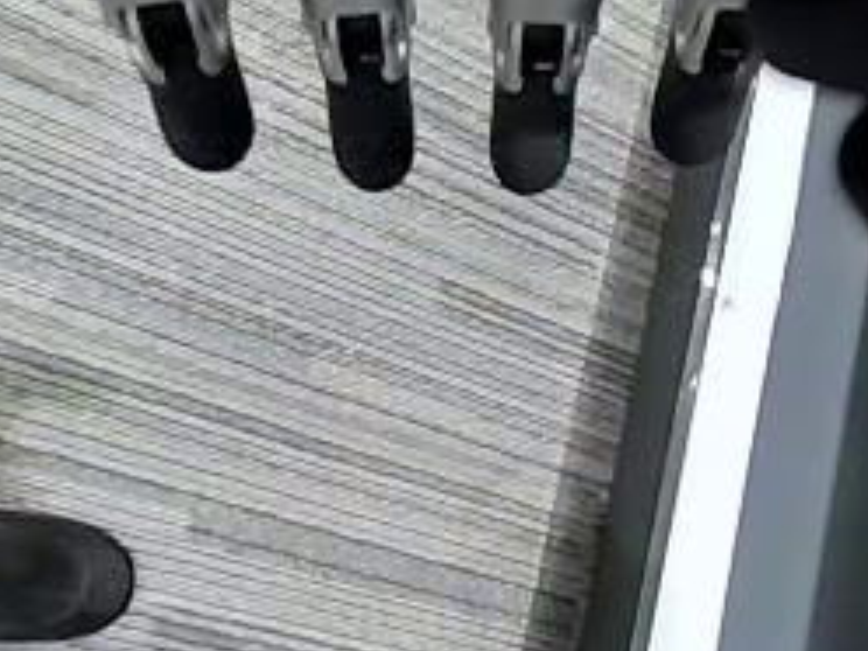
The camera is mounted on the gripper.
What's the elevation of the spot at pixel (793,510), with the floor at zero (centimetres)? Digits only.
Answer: 15.5
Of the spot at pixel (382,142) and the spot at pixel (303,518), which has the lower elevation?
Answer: spot at pixel (303,518)
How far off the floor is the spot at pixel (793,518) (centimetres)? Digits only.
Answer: 15.5
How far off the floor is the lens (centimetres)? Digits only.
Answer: 65.9
